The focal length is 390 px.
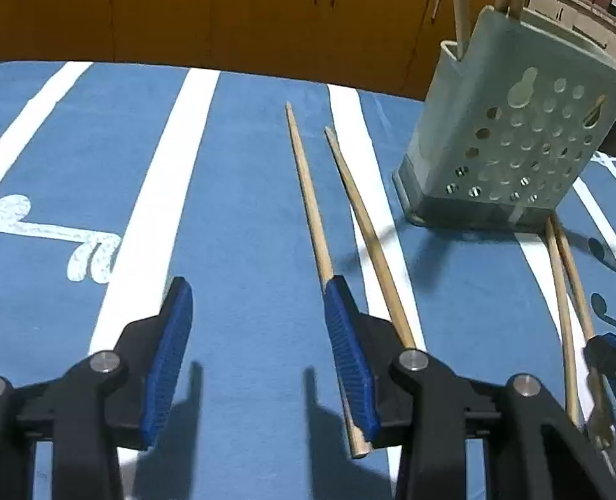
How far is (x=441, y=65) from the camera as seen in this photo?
206mm

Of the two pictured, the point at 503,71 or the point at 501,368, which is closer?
the point at 503,71

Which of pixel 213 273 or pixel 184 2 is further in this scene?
pixel 184 2

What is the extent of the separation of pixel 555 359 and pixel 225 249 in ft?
0.699

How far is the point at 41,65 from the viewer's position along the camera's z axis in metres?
0.295

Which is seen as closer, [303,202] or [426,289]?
[426,289]

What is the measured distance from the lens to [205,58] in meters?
1.285

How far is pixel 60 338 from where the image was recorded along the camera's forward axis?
0.501ft

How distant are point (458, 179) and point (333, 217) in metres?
0.083

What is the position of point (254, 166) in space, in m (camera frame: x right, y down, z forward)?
(-0.036, -0.057, 0.259)

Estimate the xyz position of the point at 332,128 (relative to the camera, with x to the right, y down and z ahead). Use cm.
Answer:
(2.1, -9.8, 30.8)

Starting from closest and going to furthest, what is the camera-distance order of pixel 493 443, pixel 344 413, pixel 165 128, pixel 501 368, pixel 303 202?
1. pixel 493 443
2. pixel 344 413
3. pixel 501 368
4. pixel 303 202
5. pixel 165 128

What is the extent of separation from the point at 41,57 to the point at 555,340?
69.31 inches

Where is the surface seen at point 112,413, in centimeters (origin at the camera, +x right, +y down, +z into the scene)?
(-3.3, 3.0, 5.9)

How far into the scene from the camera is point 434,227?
256 millimetres

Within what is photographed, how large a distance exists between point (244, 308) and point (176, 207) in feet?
0.257

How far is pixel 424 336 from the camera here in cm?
19.9

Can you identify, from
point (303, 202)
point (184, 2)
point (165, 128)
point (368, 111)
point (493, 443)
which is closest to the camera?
point (493, 443)

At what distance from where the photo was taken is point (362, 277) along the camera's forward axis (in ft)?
0.710

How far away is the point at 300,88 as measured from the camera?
341 mm

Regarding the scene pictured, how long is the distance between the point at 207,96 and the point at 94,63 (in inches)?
5.28

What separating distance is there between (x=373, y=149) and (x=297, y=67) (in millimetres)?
1210

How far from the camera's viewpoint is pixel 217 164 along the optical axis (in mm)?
252
